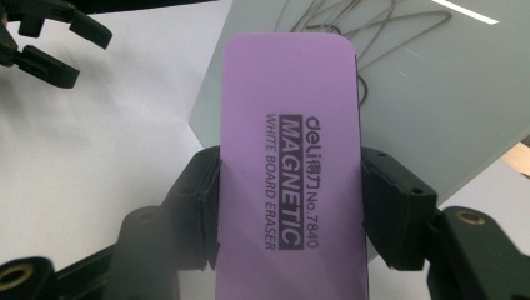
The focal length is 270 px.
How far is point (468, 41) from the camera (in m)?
0.119
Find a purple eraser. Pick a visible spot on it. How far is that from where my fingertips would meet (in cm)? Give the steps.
Where the fingertips would meet: pixel (286, 165), depth ~ 11.2 cm
Purple eraser: pixel (291, 258), depth ~ 7.7 cm
Forward = object depth - fingertip depth = 7.7 - 11.2 = -3.5 cm
Right of the fingertips ~ -0.1 cm
Down from the fingertips ~ 2.4 cm
Straight-line distance = sqrt(forward**2 + right**2 + down**2) = sqrt((-3.5)**2 + (-0.1)**2 + 2.4**2) = 4.2 cm
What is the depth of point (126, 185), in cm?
24.1
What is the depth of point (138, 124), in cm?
28.9
